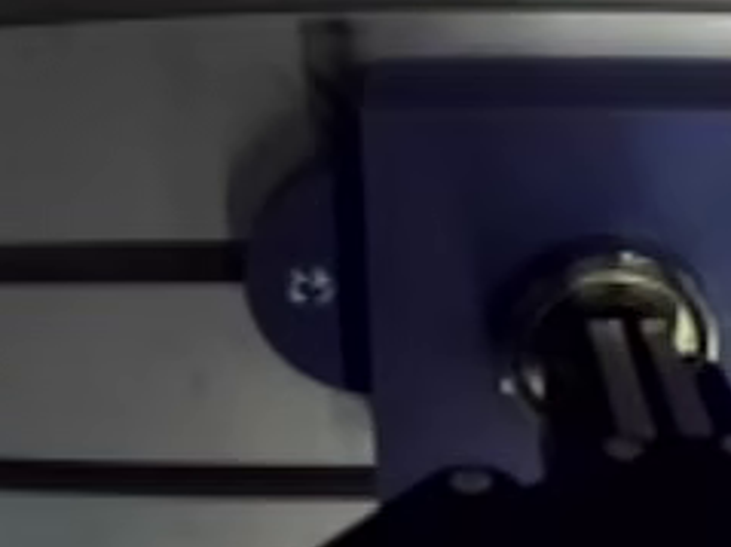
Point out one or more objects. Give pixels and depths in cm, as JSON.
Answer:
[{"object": "bearing", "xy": [561, 304], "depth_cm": 17.5}, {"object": "rounded ear", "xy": [304, 279], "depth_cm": 20.1}, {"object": "blue housing", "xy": [475, 172], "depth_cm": 17.3}]

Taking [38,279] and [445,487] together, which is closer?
[445,487]

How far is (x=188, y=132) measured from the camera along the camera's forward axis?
0.20 meters

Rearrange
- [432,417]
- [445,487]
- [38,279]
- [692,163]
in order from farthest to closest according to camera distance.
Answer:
[38,279] > [432,417] > [692,163] > [445,487]

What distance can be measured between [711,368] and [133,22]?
10.8 cm

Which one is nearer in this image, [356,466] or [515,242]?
[515,242]

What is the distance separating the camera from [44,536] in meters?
0.25

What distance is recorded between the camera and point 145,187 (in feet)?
0.67

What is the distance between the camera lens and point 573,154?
171 mm

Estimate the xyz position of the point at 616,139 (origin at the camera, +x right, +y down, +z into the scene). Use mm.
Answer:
(37, -20, 170)

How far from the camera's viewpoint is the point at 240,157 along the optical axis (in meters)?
0.20

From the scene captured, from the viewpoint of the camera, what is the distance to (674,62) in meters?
0.18

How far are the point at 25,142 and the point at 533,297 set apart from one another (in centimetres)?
9.3

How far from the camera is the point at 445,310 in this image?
18.3 cm

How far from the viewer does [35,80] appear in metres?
0.20

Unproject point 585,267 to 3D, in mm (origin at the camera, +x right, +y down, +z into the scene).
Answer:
(33, -1, 176)

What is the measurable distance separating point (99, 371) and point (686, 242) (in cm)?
11.4

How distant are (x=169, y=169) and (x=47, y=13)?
0.115ft
